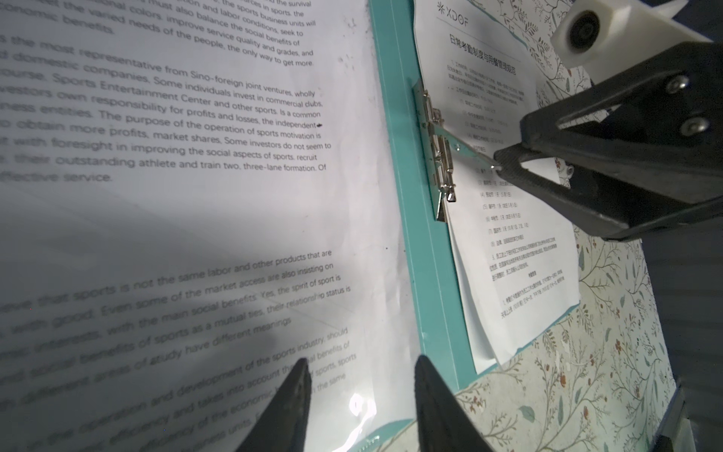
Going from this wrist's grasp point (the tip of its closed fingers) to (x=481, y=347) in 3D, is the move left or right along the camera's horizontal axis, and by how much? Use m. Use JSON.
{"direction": "right", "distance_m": 0.088}

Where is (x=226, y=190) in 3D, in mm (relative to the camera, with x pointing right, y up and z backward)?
(-60, 15, -111)

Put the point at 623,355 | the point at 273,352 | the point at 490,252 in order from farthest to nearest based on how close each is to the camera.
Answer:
the point at 623,355, the point at 490,252, the point at 273,352

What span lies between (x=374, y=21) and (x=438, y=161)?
0.103m

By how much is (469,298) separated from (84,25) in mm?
236

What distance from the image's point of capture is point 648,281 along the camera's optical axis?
48.1 cm

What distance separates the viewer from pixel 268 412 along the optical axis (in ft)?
0.222

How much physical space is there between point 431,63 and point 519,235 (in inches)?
6.46

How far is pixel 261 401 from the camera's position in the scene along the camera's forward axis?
0.349ft

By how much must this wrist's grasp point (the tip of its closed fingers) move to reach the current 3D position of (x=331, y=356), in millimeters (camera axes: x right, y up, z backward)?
(-14, -9, -31)

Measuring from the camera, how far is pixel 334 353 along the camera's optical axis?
12.6 centimetres

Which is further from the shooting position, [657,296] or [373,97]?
[657,296]

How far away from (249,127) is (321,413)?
131 millimetres

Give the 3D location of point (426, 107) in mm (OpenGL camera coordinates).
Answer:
(48, 82, -188)

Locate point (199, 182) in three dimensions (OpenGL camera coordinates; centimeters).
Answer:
(-6.8, 1.7, -10.6)

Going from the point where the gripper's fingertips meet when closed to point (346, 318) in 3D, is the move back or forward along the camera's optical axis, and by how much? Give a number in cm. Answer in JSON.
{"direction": "forward", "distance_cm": 3.8}

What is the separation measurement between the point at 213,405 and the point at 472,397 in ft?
0.541

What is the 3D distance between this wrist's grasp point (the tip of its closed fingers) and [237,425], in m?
0.054

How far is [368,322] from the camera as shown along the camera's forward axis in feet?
0.453

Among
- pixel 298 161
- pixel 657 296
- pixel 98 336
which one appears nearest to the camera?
pixel 98 336

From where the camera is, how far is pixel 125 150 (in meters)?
0.095

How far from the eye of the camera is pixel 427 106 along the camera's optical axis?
18.8 cm

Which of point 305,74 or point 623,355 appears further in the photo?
point 623,355

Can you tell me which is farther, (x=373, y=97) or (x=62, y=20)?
(x=373, y=97)

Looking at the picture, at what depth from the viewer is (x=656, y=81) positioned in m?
0.116

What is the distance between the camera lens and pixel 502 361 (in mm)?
190

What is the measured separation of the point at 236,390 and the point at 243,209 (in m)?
0.070
